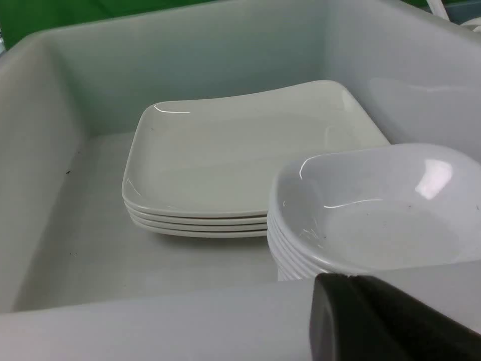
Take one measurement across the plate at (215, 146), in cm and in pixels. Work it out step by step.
Real size ≈ 23.7 cm
Edge pixels: (125, 171), (382, 136)
Size in the image = √((382 - 125)² + (171 - 136)²) = 259 px
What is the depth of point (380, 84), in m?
0.438
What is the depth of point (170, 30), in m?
0.548
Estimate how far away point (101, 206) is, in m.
0.464
